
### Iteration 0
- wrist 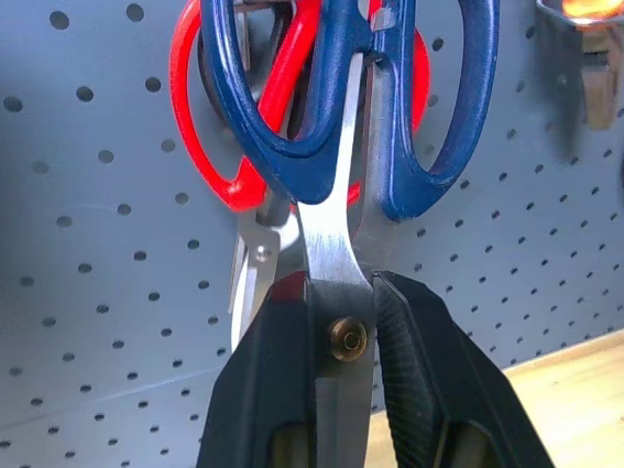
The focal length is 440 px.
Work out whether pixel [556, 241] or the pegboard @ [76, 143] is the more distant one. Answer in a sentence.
Pixel [556, 241] is further.

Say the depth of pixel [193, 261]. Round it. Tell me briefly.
Roughly 8 inches from the viewpoint.

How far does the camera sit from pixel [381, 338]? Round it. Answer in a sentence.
The camera is 4 inches from pixel [381, 338].

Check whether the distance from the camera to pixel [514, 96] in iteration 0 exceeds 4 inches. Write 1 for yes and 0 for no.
1

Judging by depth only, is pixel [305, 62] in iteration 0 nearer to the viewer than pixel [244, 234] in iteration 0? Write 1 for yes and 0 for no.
1


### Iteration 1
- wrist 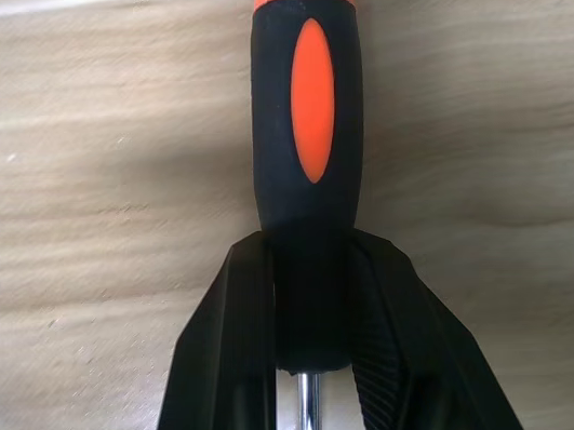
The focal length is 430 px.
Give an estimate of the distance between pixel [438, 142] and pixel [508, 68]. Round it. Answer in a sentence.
My estimate is 1 inch.

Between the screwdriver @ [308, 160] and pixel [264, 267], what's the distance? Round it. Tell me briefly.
Estimated: 1 inch.

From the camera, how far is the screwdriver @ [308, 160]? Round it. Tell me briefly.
Estimated at 3 inches.

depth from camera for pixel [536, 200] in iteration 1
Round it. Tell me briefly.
Estimated at 4 inches.

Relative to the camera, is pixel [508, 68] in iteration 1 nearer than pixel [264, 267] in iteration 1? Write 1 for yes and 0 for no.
0

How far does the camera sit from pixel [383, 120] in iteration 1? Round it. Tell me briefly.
About 4 inches.

